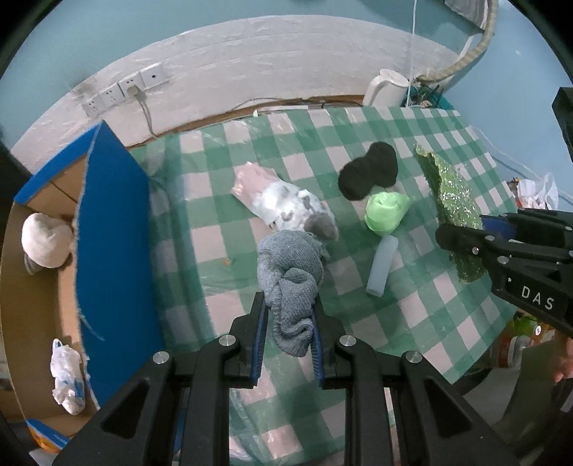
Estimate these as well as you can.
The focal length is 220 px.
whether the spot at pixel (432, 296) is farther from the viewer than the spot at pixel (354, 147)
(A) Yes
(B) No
(B) No
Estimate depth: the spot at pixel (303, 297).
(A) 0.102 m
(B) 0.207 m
(A) 0.102 m
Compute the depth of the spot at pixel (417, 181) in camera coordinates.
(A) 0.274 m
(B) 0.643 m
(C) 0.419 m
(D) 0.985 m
(A) 0.274 m
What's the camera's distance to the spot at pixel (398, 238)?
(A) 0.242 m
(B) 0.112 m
(A) 0.242 m
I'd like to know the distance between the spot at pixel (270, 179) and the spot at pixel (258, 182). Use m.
0.012 m.
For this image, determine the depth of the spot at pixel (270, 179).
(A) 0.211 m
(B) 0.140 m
(A) 0.211 m
